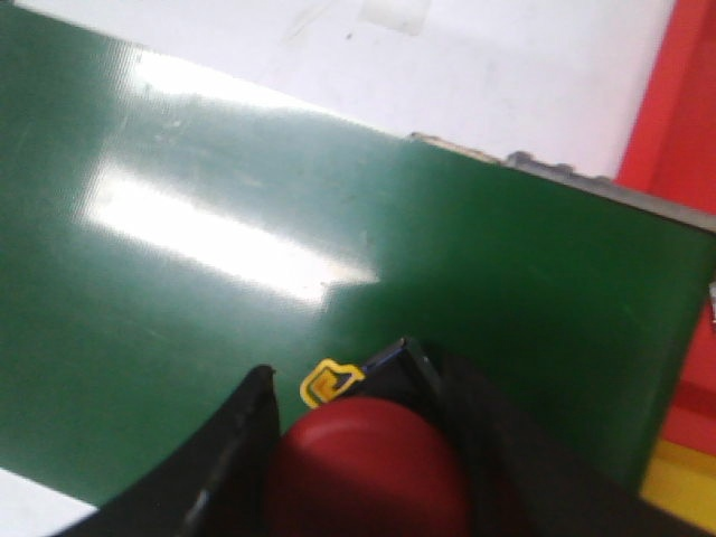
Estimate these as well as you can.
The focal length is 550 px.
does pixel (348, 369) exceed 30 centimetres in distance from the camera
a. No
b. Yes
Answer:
a
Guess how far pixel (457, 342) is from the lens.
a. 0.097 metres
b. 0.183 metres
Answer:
b
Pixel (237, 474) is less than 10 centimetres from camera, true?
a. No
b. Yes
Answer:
b
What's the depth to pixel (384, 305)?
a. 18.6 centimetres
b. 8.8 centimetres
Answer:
a
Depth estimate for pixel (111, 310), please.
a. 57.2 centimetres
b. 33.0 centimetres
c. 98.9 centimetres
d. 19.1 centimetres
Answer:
d
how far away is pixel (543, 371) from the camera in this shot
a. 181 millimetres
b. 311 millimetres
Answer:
a
